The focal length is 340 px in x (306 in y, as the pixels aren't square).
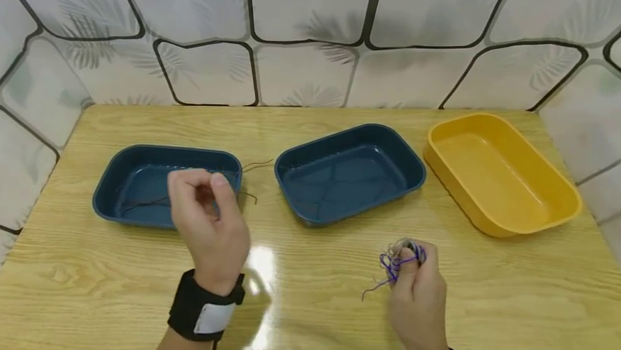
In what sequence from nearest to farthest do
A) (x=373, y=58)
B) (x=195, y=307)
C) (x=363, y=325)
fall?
(x=195, y=307) → (x=363, y=325) → (x=373, y=58)

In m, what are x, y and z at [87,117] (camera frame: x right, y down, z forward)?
(-0.503, -0.141, 0.707)

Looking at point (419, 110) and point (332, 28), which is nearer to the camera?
point (332, 28)

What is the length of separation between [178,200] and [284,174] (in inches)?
12.74

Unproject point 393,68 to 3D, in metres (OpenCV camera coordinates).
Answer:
(0.156, -0.225, 0.651)

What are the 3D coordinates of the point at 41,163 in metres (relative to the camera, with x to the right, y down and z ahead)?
(-0.516, -0.022, 0.599)

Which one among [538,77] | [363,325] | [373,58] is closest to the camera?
[363,325]

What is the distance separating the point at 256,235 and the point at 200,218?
0.291m

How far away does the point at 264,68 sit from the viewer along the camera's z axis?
0.644 meters

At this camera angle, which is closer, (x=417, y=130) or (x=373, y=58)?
(x=373, y=58)

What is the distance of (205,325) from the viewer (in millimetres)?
334

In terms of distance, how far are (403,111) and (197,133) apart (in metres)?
0.448

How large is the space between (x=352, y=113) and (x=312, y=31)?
0.787 ft

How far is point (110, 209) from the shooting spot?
57.5cm

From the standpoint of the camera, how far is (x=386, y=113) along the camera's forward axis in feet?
2.468

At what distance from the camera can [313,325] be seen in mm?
531

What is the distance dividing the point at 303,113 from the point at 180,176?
448 millimetres

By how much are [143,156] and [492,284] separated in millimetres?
638

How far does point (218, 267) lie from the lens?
334 millimetres

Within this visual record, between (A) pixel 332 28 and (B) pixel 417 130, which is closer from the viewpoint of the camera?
(A) pixel 332 28

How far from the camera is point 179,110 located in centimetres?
73.9

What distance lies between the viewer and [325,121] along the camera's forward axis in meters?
0.736

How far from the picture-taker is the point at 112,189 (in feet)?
1.896
